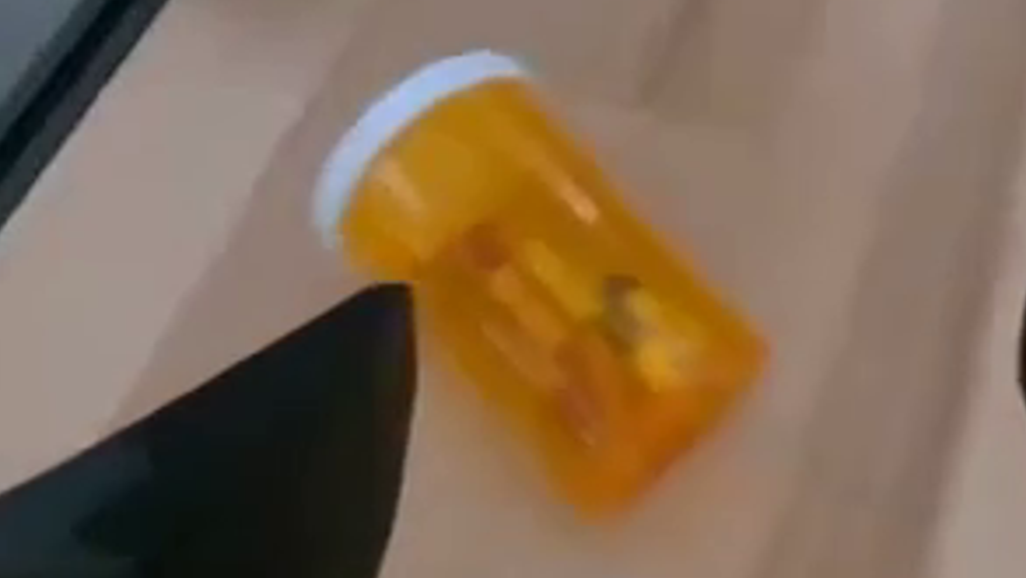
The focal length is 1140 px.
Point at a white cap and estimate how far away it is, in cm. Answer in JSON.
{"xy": [449, 75], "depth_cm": 18.2}
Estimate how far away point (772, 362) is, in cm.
19.6
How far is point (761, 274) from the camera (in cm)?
20.6
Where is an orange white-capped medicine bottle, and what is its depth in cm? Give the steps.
Position in the image: (474, 211)
Edges: (377, 103), (695, 439)
Size in pixels = √((695 - 377)² + (439 - 103)²) = 463 px
Physical size ≈ 7.4 cm
Depth = focal length × physical size / size in pixels = 1140 × 7.4 / 463 = 18.2 cm
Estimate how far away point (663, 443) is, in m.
0.18
